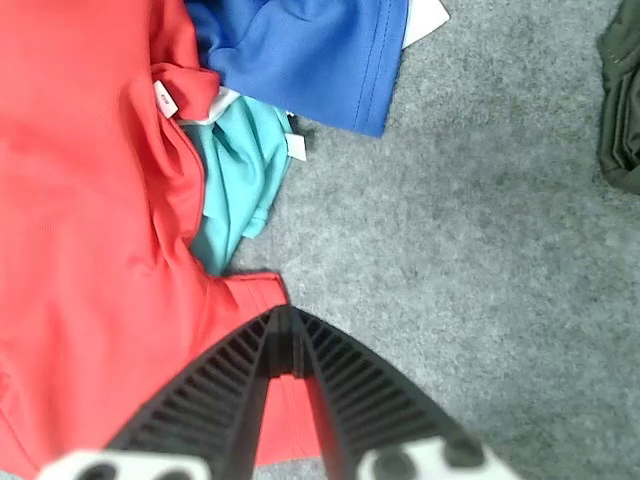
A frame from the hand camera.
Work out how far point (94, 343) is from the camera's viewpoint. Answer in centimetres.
Approx. 25.2 cm.
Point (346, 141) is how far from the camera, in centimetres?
Approx. 24.9 cm.
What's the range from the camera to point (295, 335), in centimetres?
Approx. 11.9 cm.
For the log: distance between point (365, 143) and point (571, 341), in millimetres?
Approx. 149 mm.
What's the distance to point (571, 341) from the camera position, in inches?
Approx. 9.3 in.
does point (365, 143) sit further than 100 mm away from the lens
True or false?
True.
